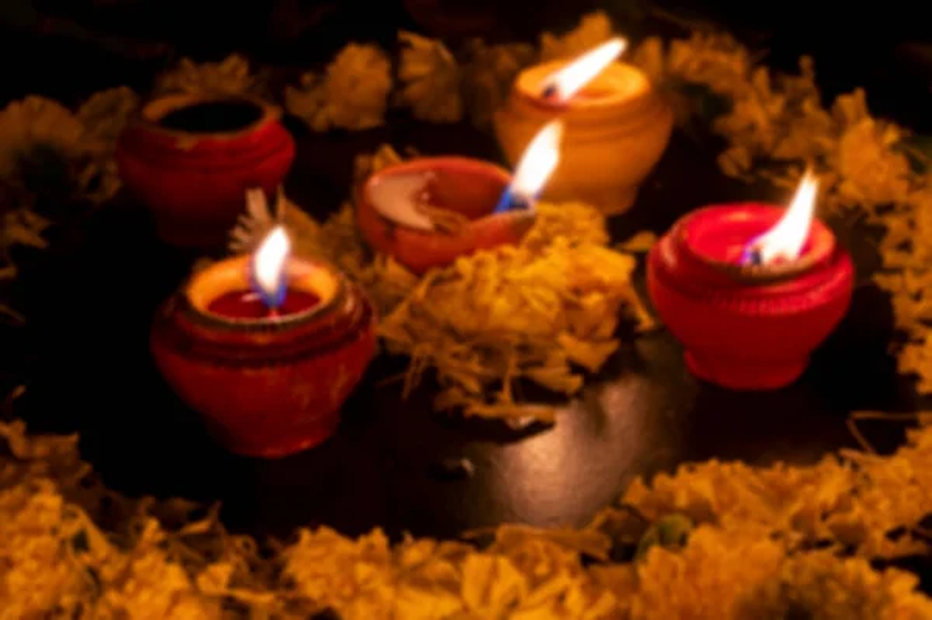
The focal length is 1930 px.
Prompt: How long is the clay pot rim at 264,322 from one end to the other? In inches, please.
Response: I make the clay pot rim at 264,322 about 1.9 in.

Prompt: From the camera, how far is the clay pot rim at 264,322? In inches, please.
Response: It's about 21.9 in away.

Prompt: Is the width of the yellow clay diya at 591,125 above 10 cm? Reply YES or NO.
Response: NO.

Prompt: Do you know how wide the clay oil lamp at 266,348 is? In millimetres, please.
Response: Looks like 65 mm.

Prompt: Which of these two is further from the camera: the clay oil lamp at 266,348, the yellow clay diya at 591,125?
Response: That would be the yellow clay diya.

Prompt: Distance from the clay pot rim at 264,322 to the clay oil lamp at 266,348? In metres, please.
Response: Just about 0.008 m.

